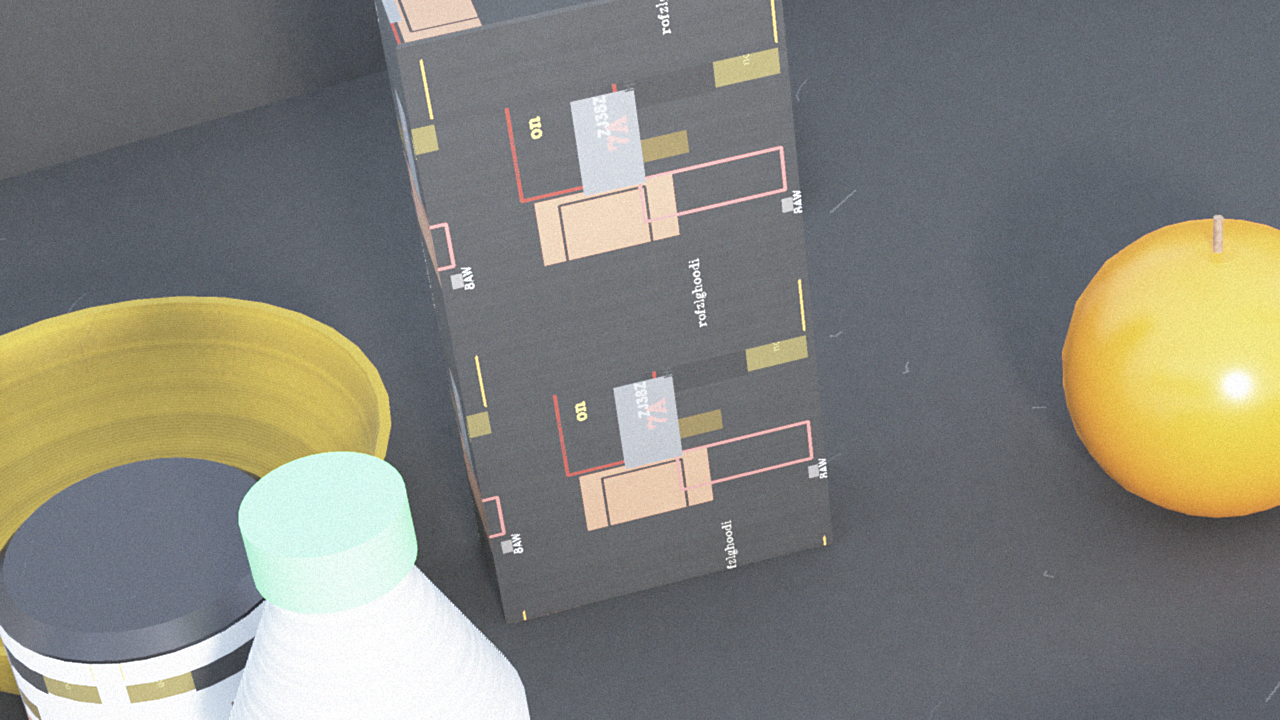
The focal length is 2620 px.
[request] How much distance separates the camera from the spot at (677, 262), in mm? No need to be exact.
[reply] 655
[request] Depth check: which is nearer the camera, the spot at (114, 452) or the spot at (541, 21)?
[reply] spot at (541, 21)
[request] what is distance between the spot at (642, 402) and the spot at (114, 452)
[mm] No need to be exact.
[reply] 181
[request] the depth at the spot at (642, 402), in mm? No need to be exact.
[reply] 676
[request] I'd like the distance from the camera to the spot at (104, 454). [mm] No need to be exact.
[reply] 768
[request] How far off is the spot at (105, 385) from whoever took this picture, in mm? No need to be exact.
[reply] 771
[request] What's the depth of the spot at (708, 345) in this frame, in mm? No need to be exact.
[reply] 671
